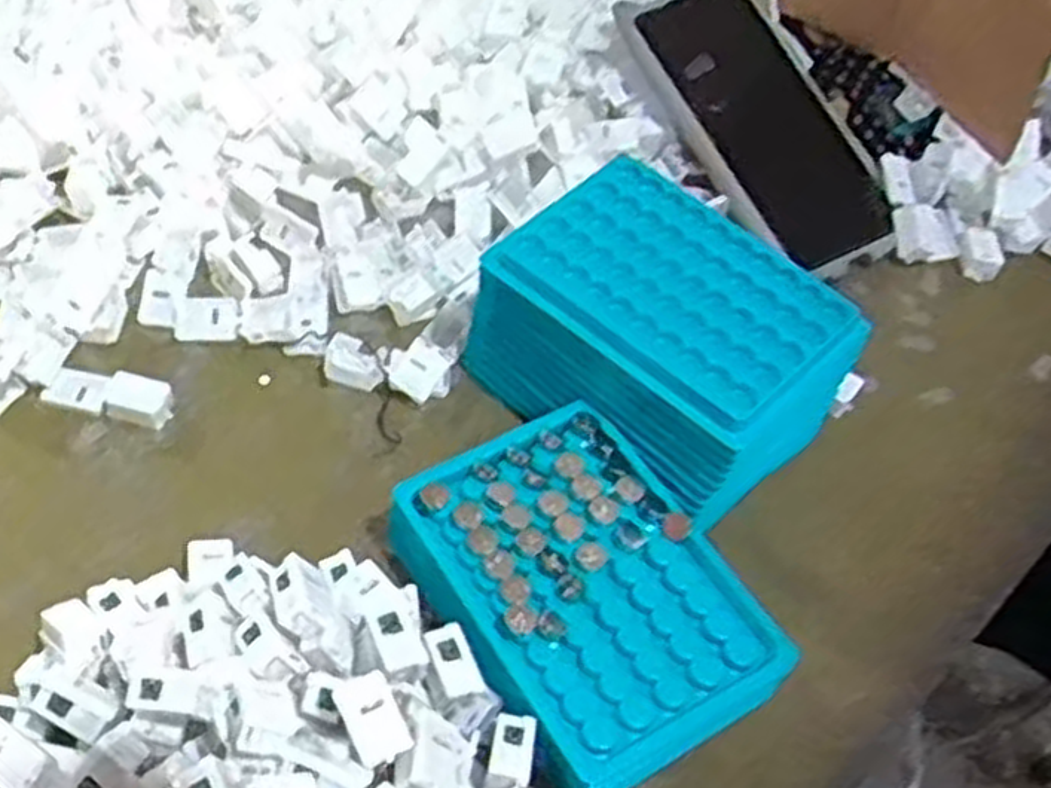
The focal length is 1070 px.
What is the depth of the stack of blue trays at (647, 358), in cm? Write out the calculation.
Opposite edges: (502, 238), (810, 443)
True size ≈ 15.5 cm
Apparent size = sqrt((810 - 502)^2 + (443 - 238)^2) = 370 px
Depth = focal length * true size / apparent size = 1070 * 15.5 / 370 = 44.8 cm
